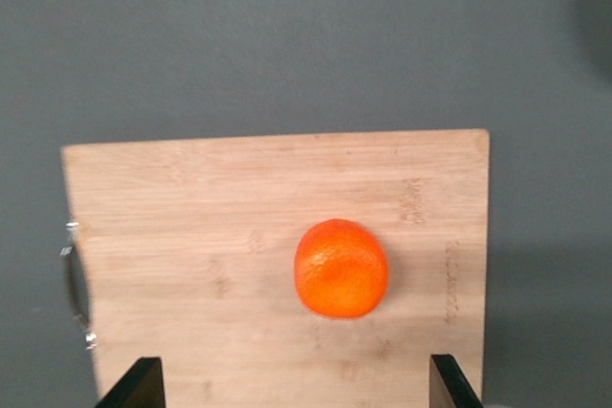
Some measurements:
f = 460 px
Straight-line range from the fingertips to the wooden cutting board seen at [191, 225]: 232 mm.
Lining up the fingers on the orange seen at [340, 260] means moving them 19 mm right and 18 mm up.
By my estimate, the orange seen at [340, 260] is 306 mm from the camera.
